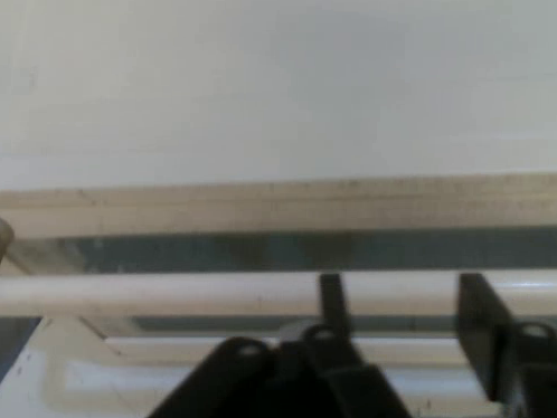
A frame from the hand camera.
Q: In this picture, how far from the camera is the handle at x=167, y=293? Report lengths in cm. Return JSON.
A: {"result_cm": 32.3}
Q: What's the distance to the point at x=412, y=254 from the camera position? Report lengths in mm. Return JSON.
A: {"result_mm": 379}
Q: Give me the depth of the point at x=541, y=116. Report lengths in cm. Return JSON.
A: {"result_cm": 32.1}
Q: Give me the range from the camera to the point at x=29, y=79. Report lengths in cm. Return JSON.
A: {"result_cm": 37.6}
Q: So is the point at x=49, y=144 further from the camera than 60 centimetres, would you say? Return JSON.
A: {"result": false}
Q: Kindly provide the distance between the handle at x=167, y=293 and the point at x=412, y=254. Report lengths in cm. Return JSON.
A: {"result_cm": 14.0}
